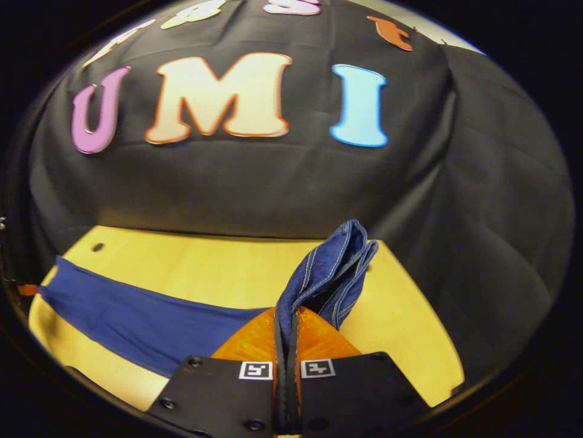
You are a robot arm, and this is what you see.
The picture puts point (156, 311) at a depth of 25.8 centimetres.
In terms of distance to the camera, between point (164, 308) and point (212, 148) the larger belongs to point (212, 148).
Seen from the camera, point (171, 104) lies at a depth of 31.1 centimetres.
Seen from the camera, point (242, 80) lies at a depth of 31.3 centimetres.
The camera sees point (215, 146) at a depth of 38.7 centimetres.
The scene depth at point (275, 134) is 38.6 centimetres.
